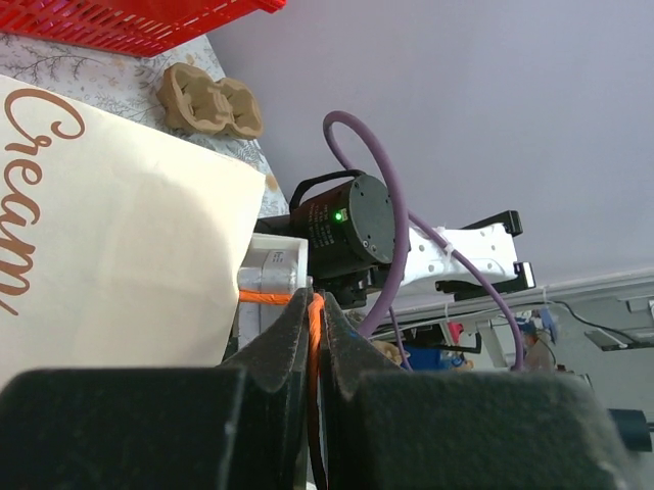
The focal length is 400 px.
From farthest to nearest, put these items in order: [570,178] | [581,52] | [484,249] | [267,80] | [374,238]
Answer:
[267,80]
[570,178]
[581,52]
[484,249]
[374,238]

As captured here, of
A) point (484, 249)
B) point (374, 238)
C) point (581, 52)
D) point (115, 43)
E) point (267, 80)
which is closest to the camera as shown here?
point (374, 238)

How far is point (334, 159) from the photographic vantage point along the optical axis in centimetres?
86.4

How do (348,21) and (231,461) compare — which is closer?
(231,461)

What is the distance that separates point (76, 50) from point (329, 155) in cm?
48.9

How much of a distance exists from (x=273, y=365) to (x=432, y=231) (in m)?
0.333

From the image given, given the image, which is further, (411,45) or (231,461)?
(411,45)

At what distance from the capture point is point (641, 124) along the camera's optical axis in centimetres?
65.0

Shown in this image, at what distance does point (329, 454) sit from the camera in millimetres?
62

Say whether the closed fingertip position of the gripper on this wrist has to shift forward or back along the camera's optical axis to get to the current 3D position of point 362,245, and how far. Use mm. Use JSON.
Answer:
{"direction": "forward", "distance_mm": 75}

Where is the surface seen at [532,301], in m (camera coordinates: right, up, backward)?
(0.436, -0.108, -0.810)

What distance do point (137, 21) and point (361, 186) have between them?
42.9cm

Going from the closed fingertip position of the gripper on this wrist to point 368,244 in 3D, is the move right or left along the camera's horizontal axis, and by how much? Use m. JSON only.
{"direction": "right", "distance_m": 0.029}

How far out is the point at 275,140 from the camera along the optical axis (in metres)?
0.880

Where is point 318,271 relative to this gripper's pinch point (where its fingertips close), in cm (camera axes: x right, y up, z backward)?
(0.1, 0.4, -10.9)

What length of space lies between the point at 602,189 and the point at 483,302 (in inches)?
11.85

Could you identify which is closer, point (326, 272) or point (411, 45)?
point (326, 272)

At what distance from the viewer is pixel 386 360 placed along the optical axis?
0.080 meters

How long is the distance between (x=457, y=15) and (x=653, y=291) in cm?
61.2

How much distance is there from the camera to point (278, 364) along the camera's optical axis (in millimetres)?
77

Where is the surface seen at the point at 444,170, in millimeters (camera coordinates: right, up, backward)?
(247, 154, -789)

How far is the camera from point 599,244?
75.8 centimetres

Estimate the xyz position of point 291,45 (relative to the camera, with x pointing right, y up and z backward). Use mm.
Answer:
(-53, 398, -779)

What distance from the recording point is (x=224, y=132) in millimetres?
695

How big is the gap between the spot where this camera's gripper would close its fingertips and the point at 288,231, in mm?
128

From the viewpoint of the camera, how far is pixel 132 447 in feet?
0.097

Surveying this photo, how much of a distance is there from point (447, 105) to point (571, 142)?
225 millimetres
